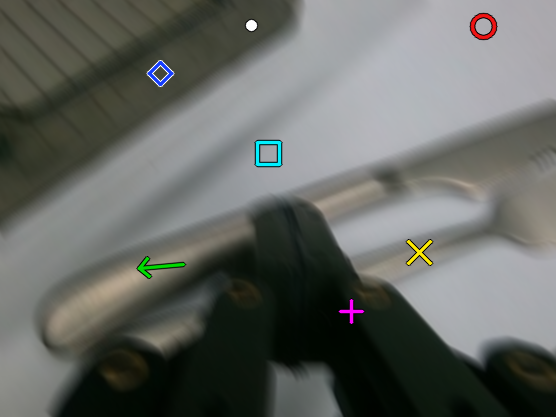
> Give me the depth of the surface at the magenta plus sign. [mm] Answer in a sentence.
Along the camera's viewing axis, the surface at the magenta plus sign is 68mm out.
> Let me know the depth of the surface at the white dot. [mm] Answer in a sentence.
The camera's distance to the surface at the white dot comes out to 136mm.
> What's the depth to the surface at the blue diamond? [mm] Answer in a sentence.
The surface at the blue diamond appears at a camera distance of 119mm.
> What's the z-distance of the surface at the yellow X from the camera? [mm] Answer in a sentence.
Measured from the camera, the surface at the yellow X is 125mm away.
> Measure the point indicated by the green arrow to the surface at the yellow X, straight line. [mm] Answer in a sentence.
Measured point to point, the point indicated by the green arrow and the surface at the yellow X are 89mm apart.
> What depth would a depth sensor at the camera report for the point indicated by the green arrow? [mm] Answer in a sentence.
Along the camera's viewing axis, the point indicated by the green arrow is 113mm out.
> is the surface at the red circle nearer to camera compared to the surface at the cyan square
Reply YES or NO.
NO
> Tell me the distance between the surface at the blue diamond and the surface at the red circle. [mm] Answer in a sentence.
The distance of the surface at the blue diamond from the surface at the red circle is about 141mm.
